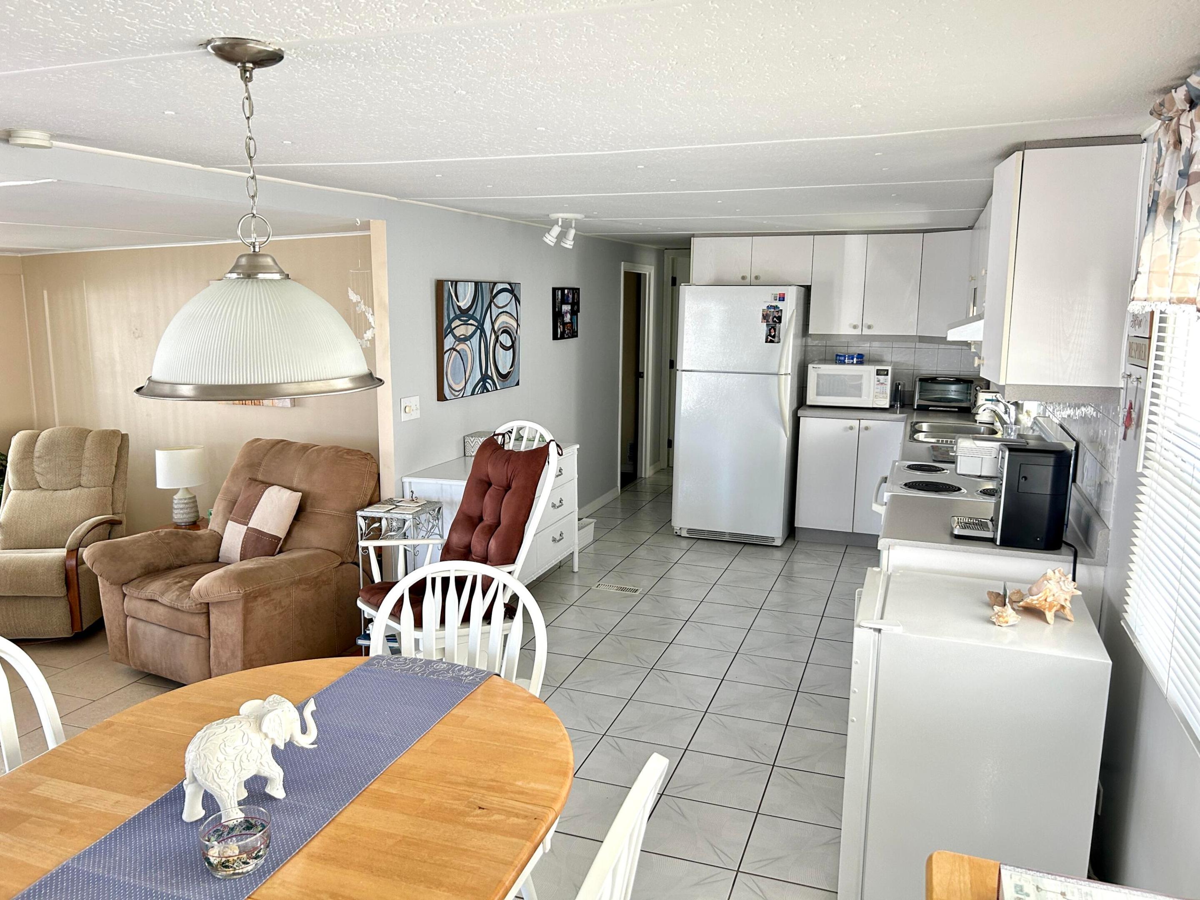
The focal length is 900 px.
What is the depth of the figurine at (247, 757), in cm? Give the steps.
Edge pixels: (187, 747), (315, 747)
Real size ~ 23.9 cm
Apparent size = 315 - 187 = 128 px
Distance = focal length * real size / apparent size = 900 * 23.9 / 128 = 168.0 cm
